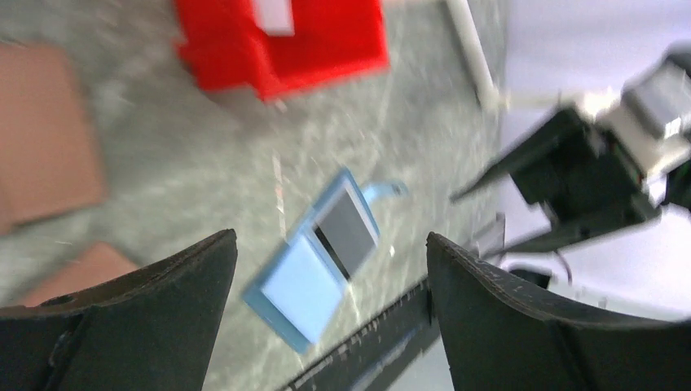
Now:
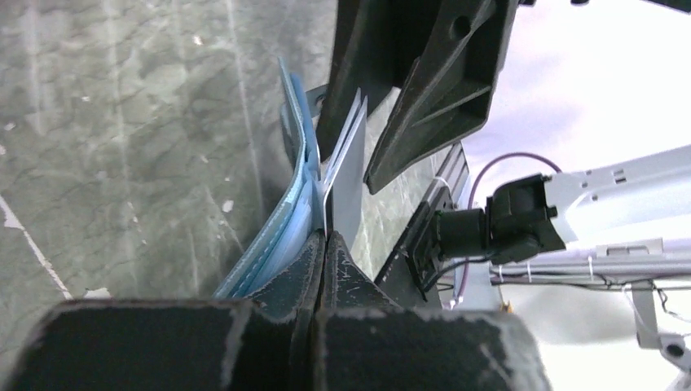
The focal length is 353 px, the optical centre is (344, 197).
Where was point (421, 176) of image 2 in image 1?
[460, 236]
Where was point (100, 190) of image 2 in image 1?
[306, 202]
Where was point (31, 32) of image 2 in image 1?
[308, 131]
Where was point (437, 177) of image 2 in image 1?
[473, 240]
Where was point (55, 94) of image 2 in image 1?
[307, 157]
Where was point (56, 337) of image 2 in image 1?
on the gripper
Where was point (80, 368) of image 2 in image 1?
on the gripper
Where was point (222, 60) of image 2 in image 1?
[369, 145]
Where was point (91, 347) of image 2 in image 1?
on the gripper
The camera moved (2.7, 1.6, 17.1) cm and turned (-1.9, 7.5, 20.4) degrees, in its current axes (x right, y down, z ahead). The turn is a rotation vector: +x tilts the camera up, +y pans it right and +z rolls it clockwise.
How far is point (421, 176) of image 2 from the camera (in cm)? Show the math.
In image 1: (460, 236)
Lens distortion: small
With the camera's turn undone = (460, 236) rotated by (1.9, -7.5, -20.4) degrees = (415, 190)
Shift in y = 190 − 176 = 14 px
Pixels from centre = 190 − 197 = -7 px
Depth = (focal length × move down − pixels from centre × move ahead) / shift = (353 × 1.6 − (-7) × 17.1) / 14 = (564.8 − (-119.7)) / 14 = 684.5 / 14 = 48.9 cm
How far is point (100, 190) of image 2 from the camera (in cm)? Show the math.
In image 1: (306, 202)
Lens distortion: small
With the camera's turn undone = (306, 202) rotated by (1.9, -7.5, -20.4) degrees = (262, 212)
Shift in x = 262 − 100 = 162 px
Pixels from centre = 262 − 344 = -82 px
Depth = (focal length × move right − pixels from centre × move ahead) / shift = (353 × 2.7 − (-82) × 17.1) / 162 = (953.1 − (-1402.2)) / 162 = 2355.3 / 162 = 14.5 cm
